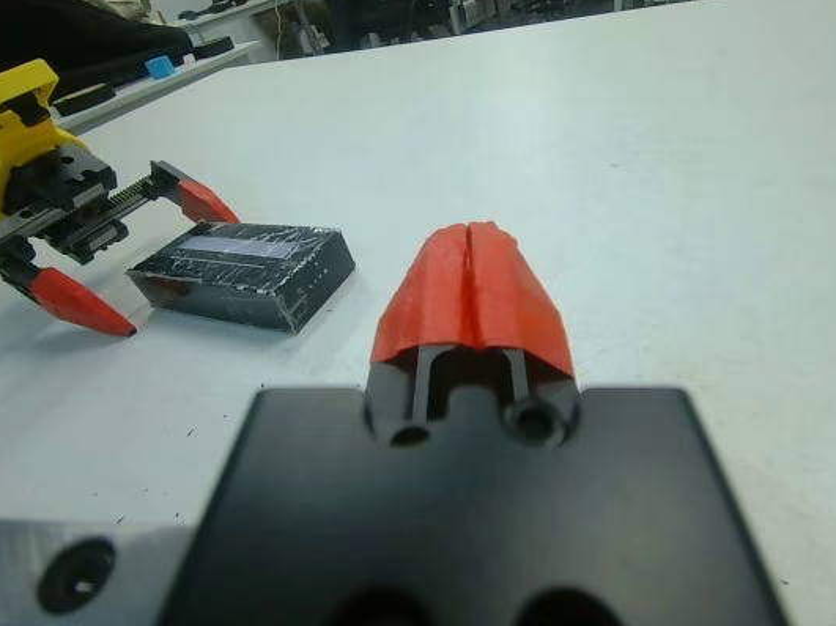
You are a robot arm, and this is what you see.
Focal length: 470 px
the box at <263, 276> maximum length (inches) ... 4.8
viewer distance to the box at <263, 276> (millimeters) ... 231
